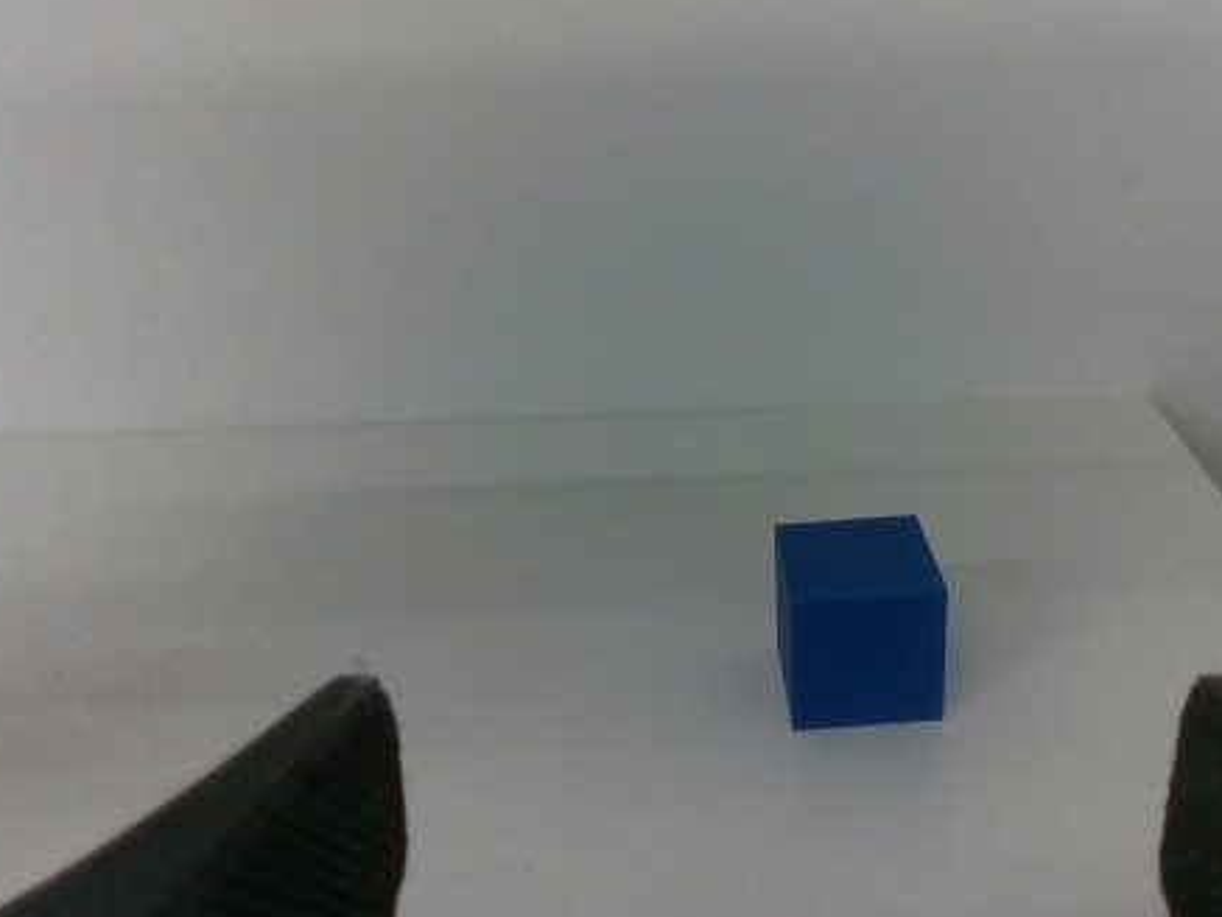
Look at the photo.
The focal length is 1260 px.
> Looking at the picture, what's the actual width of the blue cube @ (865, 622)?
5.4 centimetres.
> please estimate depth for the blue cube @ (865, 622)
39.5 centimetres.
